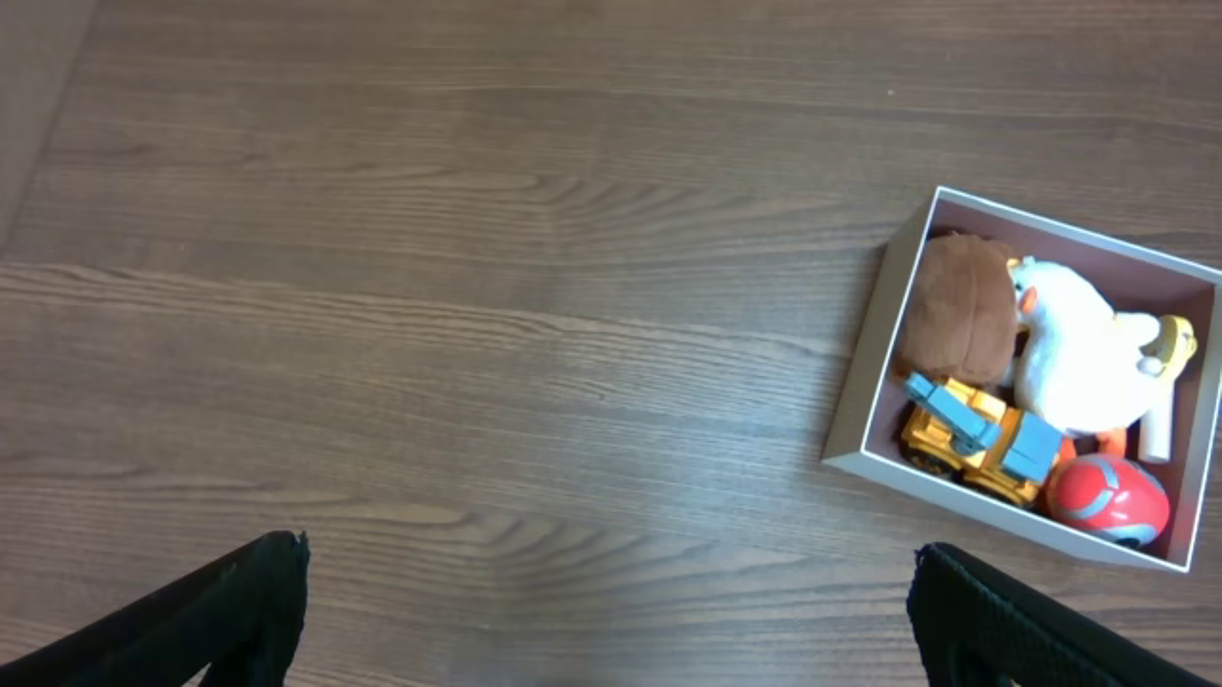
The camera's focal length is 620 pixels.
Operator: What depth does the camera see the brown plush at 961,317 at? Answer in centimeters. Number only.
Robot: 39.6
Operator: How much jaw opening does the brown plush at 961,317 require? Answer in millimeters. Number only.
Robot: 68
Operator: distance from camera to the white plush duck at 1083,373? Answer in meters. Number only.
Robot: 0.404
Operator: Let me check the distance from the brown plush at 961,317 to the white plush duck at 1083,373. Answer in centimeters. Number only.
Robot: 9.3
